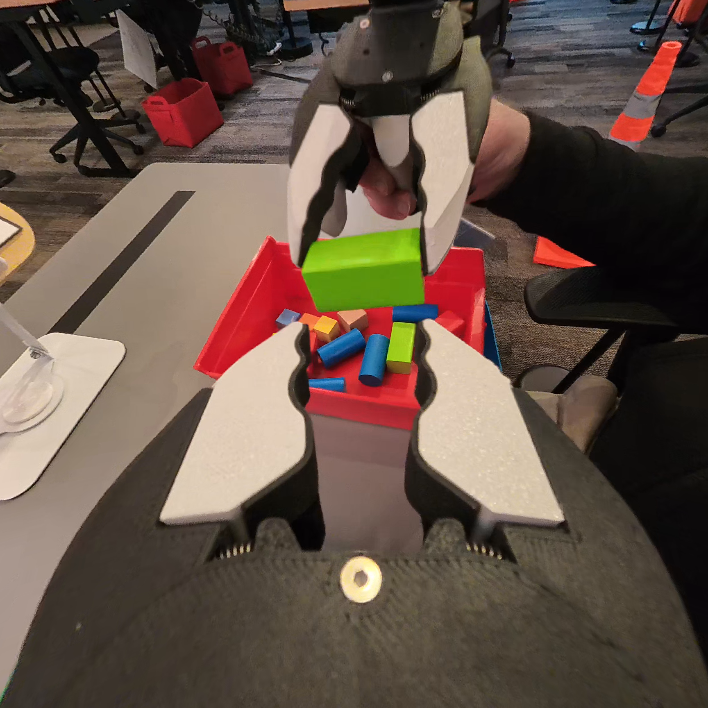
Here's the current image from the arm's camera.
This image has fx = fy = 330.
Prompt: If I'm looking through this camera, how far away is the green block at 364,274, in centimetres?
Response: 16 centimetres

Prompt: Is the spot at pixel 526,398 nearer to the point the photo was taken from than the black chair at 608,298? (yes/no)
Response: Yes

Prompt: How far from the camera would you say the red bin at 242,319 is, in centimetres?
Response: 41 centimetres

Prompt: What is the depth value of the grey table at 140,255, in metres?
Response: 0.63 metres

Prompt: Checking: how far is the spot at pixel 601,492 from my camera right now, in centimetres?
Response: 6 centimetres

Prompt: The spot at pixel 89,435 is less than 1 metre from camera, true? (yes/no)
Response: Yes

